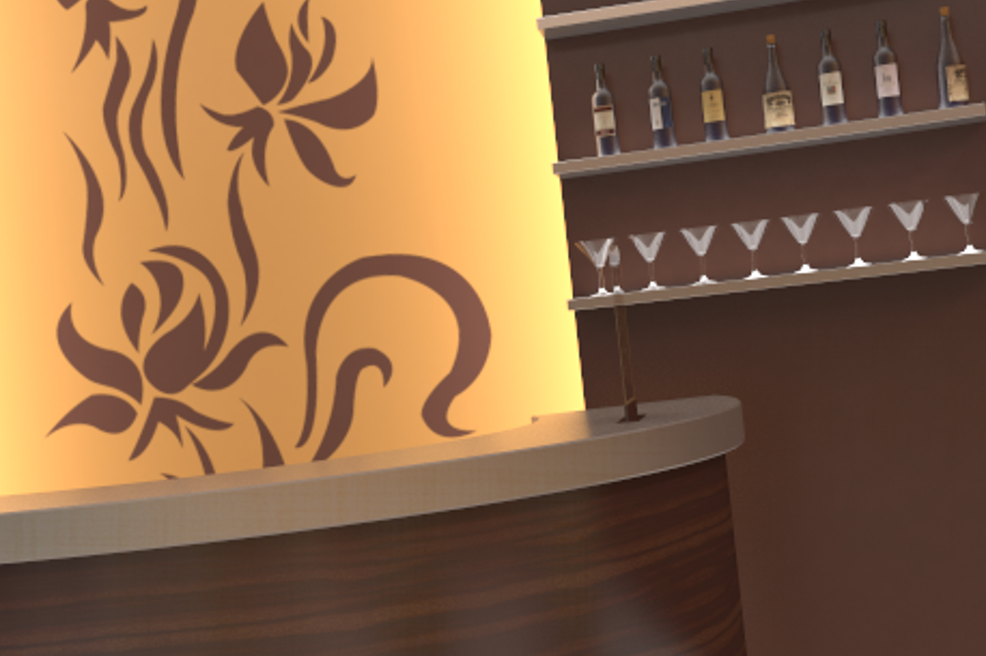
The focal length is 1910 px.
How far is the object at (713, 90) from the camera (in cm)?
583.2
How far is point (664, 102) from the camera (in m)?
5.84
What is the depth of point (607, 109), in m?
5.88
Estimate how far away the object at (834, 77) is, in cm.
572.0
